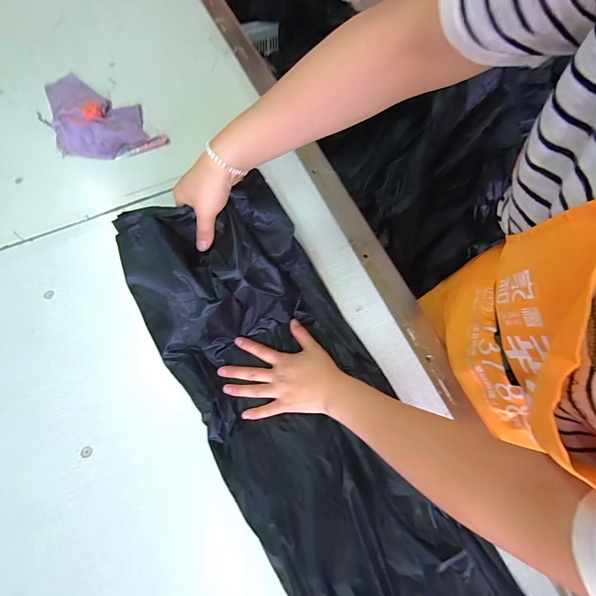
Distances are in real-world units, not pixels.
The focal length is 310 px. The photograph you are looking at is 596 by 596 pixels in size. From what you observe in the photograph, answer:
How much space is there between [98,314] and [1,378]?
0.461ft

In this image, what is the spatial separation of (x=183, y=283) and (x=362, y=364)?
0.850ft

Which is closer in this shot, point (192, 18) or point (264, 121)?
point (264, 121)

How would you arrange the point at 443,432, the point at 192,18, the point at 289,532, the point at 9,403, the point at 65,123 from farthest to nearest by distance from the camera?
the point at 192,18 > the point at 65,123 > the point at 9,403 > the point at 289,532 > the point at 443,432

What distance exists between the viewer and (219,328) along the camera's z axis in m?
0.395

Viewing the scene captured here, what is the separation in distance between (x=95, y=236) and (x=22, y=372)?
0.743 feet

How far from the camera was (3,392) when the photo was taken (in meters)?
0.411

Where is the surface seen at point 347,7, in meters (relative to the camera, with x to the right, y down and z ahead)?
(0.228, -1.347, 1.452)

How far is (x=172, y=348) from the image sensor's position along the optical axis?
0.405 m

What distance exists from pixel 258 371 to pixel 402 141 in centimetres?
62.2

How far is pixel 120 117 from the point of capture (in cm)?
57.0

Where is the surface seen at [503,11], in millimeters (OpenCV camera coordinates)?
(131, -183, 202)

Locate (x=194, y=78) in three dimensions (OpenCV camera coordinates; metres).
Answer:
(-0.255, -0.542, 0.765)

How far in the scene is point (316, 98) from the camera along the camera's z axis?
298 millimetres

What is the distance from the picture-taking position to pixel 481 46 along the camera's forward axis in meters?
0.225

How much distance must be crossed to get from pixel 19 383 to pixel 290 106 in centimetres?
48.9

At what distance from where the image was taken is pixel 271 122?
0.309 m

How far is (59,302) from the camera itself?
46.1 cm

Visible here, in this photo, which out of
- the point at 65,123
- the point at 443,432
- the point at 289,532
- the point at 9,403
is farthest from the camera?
the point at 65,123

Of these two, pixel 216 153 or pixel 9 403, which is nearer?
pixel 216 153

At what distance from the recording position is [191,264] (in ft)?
1.211

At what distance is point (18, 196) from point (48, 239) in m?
0.102

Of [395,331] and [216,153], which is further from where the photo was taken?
[395,331]
